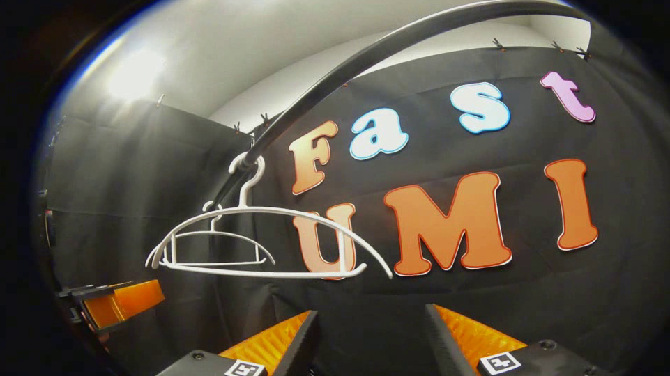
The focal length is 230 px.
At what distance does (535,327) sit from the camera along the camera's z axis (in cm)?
31.7

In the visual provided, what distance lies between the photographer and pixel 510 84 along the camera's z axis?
544 mm

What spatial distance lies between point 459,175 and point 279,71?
1.747m

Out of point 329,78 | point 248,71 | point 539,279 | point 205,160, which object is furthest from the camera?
point 248,71

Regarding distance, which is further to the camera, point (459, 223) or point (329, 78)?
point (459, 223)

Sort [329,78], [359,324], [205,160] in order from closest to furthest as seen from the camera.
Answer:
[329,78] → [359,324] → [205,160]

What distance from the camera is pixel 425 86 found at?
2.437ft

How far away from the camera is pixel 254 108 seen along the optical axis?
152.8 centimetres

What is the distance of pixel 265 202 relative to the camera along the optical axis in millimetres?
1037

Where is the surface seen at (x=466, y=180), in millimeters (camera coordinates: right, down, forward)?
(387, -35, 575)

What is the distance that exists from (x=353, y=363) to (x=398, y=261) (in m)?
0.555

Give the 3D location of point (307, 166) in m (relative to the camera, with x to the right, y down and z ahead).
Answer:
(-0.117, -0.104, 0.945)

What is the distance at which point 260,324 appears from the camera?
2.583ft

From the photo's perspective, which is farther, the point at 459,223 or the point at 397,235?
the point at 397,235

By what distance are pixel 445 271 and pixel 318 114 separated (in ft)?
3.014

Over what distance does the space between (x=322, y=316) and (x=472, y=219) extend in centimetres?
70.4

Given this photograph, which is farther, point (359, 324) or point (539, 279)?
point (359, 324)

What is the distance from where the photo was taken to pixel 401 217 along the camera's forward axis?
665 millimetres

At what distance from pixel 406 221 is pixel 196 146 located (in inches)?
38.70

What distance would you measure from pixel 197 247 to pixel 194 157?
0.453m

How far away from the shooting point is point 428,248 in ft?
1.973

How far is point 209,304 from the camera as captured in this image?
0.693m

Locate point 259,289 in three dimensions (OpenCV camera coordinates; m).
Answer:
(-0.366, 0.512, 0.884)
